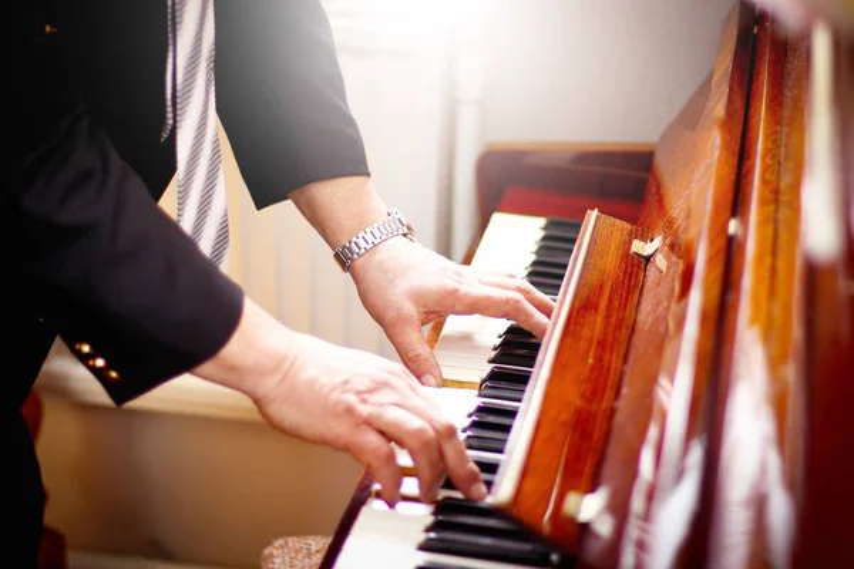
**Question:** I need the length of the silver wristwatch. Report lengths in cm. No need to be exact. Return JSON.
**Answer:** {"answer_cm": 8}

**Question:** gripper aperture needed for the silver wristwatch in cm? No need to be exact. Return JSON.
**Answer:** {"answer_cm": 2}

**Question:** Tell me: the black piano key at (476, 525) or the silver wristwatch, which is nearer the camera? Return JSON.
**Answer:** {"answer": "black piano key"}

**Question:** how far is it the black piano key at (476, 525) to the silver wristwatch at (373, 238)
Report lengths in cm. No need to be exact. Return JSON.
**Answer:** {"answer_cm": 38}

